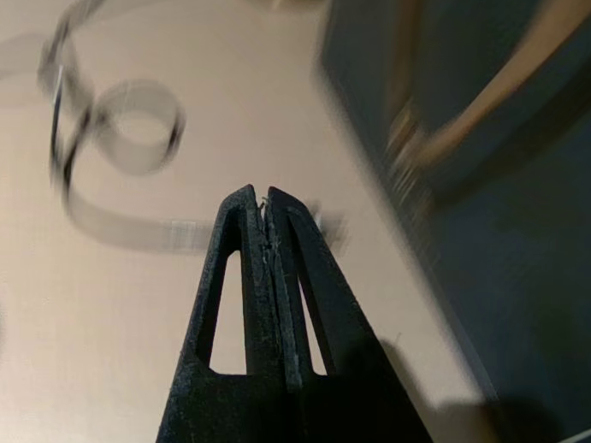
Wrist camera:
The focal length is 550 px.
> camera distance: the surface at 381,212 less than the surface at 97,415? Write 1 for yes and 0 for no.
0
> camera distance: the surface at 94,132 less than the surface at 471,77? Write 1 for yes and 0 for no.
0
> Depth of the surface at 10,108 from the viewer? Answer in a sentence.
The surface at 10,108 appears at a camera distance of 39.1 cm.
